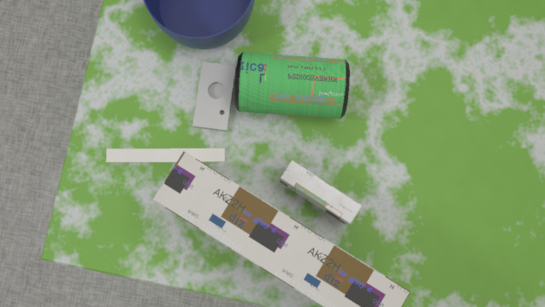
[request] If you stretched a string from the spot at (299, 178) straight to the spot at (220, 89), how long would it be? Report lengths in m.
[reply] Roughly 0.151m
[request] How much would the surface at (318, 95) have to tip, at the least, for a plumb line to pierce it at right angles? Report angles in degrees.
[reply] Roughly 28°
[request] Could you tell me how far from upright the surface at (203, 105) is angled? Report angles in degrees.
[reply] Roughly 90°
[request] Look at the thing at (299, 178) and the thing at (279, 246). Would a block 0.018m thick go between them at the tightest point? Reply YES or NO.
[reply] YES
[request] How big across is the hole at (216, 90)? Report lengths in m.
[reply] Roughly 0.020m
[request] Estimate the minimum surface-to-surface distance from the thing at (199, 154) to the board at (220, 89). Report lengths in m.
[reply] Roughly 0.020m
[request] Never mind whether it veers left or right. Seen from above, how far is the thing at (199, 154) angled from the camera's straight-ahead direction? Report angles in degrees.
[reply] Roughly 89°
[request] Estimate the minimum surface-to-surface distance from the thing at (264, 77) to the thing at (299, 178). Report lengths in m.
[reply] Roughly 0.053m
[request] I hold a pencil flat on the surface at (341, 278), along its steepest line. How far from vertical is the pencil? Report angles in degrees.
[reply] Roughly 90°
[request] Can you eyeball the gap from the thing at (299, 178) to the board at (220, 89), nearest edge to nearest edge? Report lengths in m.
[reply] Roughly 0.082m
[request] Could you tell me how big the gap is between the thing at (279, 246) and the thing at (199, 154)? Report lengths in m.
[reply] Roughly 0.005m
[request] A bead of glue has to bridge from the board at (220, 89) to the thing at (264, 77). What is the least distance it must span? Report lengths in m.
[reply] Roughly 0.004m
